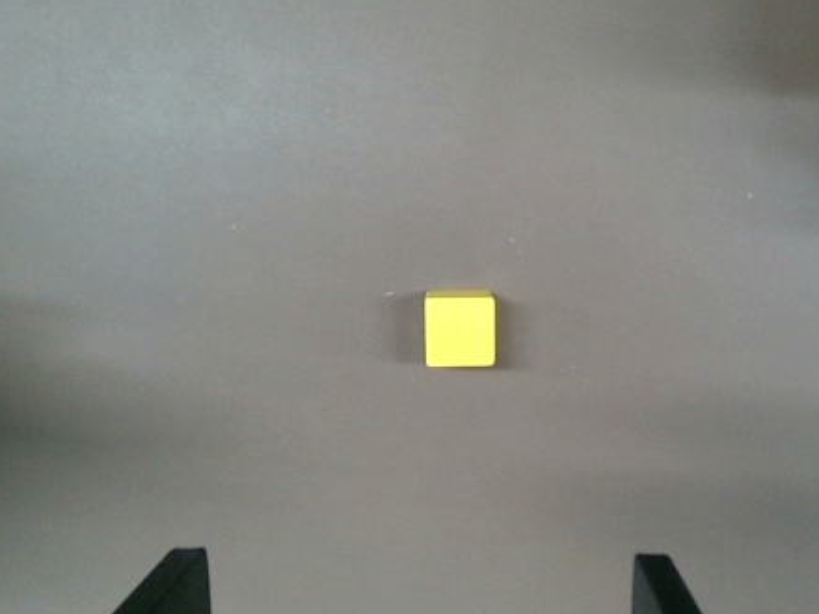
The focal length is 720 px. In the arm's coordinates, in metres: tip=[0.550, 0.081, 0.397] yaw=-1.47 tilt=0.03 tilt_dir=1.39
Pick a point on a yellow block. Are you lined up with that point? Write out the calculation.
Yellow block: pixel (460, 317)
Spot straight below the gripper: (470, 341)
Gap right in the image ≈ -0.007 m
Gap up in the image ≈ 0.017 m
Image right, in the arm's axes = (cos(yaw), sin(yaw)) = (cos(-1.47), sin(-1.47)) = (0.101, -0.995)
Image up, in the arm's axes = (-sin(yaw), cos(yaw)) = (0.995, 0.101)
Move = gap right × image right + gap up × image up = -0.007 × (0.101, -0.995) + 0.017 × (0.995, 0.101) = (0.016, 0.009) m
Target = tip + move = (0.550, 0.081) + (0.016, 0.009) = (0.566, 0.090) m
Length of the move = √(0.016² + 0.009²) = 0.018 m
Lined up (within 0.02 m)? 0.018 < 0.02, so yes
